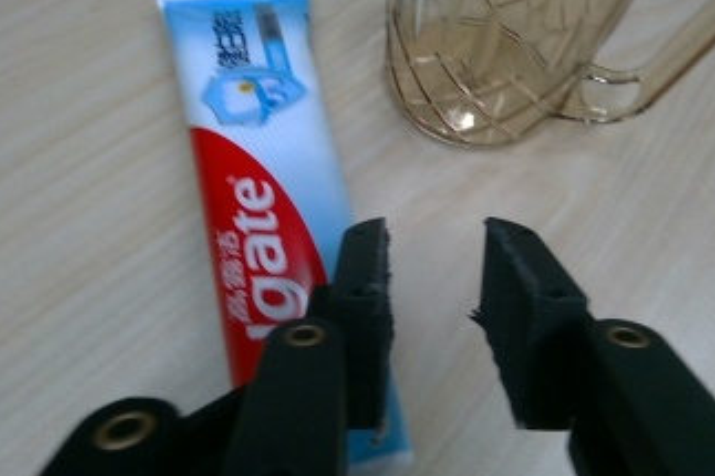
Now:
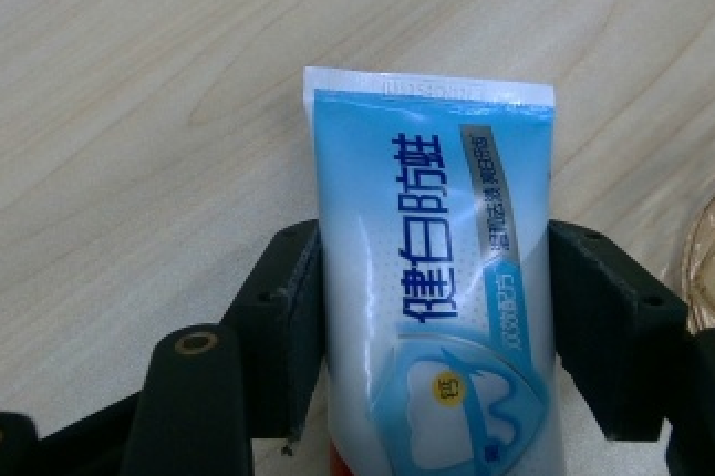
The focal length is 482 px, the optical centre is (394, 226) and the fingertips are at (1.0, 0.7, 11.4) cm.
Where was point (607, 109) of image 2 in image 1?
out of view
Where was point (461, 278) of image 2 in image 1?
[252, 52]
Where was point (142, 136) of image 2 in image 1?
[61, 14]
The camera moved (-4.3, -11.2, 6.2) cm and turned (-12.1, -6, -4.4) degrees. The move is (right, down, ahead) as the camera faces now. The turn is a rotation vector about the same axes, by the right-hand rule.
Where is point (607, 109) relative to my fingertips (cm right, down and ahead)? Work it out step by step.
Match in image 1: out of view, so can't triangulate
Depth by eye ≈ 12.1 cm
Right of the camera = (x - centre x) × depth / focal length = (607 - 394) × 12.1 / 482 = 5.3 cm
Down from the camera = (y - centre y) × depth / focal length = (109 - 226) × 12.1 / 482 = -2.9 cm
Offset = (right, down, depth) - fingertips = (5.3, -2.9, 12.1) - (1.0, 0.7, 11.4) = (4.3, -3.6, 0.7) cm
Between the fingers? no
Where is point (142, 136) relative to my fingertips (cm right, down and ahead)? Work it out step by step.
Match in image 1: (61, 14)
Lens distortion: small
With the camera's turn undone = (61, 14) rotated by (12.1, 6, 4.4) degrees = (116, -128)
Disparity in y = -128 - 136 = -264 px
Pixels from centre = -128 - 226 = -354 px
Depth = (focal length × move down - pixels from centre × move ahead) / disparity = (482 × (-11.2) - (-354) × 6.2) / (-264) = (-5398.4 - (-2194.8)) / (-264) = -3203.6 / (-264) = 12.1 cm
Right of the camera = (x - centre x) × depth / focal length = (142 - 394) × 12.1 / 482 = -6.3 cm
Down from the camera = (y - centre y) × depth / focal length = (136 - 226) × 12.1 / 482 = -2.3 cm
Offset = (right, down, depth) - fingertips = (-6.3, -2.3, 12.1) - (1.0, 0.7, 11.4) = (-7.3, -3.0, 0.7) cm
Between the fingers? no
